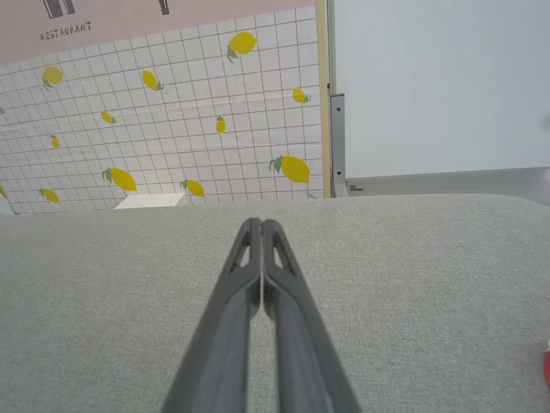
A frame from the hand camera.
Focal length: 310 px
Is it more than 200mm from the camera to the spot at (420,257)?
yes
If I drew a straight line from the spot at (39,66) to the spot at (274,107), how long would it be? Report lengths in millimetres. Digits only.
641
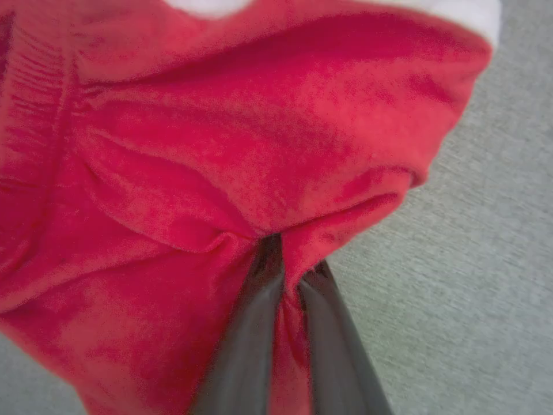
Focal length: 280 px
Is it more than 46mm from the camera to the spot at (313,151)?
yes
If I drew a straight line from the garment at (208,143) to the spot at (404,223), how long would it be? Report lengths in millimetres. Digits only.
76
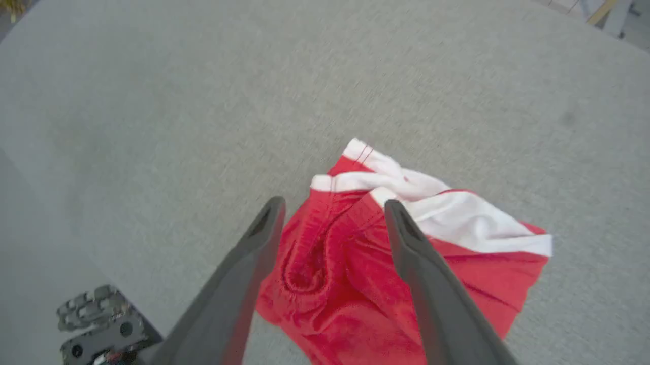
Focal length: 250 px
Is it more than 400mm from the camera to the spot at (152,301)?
no
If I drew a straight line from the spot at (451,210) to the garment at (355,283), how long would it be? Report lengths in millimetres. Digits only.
78
